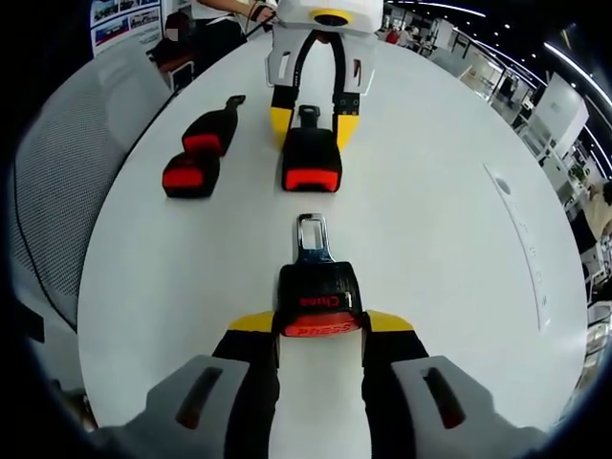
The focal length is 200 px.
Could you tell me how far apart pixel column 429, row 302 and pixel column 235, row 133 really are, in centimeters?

27.5 centimeters

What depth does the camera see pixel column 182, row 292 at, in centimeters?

12.7 centimeters

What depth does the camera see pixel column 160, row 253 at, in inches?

5.5 inches

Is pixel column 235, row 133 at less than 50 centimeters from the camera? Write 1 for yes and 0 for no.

1

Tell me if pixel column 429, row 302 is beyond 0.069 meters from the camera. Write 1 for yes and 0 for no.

1

